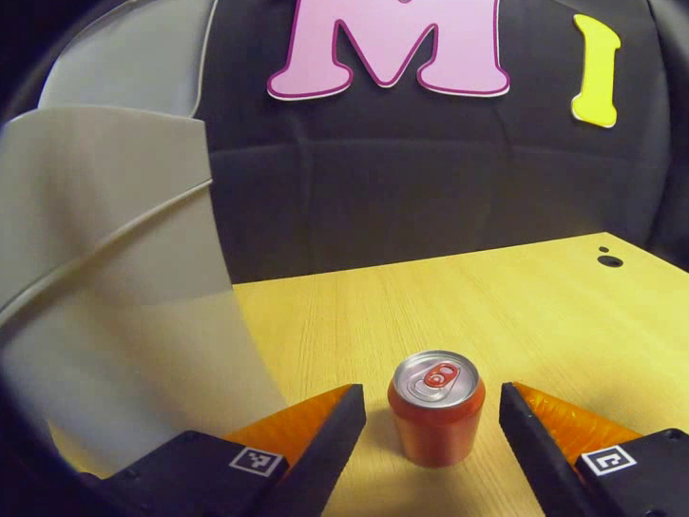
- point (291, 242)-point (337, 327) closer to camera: Point (337, 327)
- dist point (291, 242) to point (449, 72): 15.8 in
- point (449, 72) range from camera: 13.9 in
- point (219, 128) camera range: 15.4 in
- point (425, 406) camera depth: 6.0 in
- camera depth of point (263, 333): 16.8 in
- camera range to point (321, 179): 17.9 in
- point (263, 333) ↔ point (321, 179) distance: 10.7 in
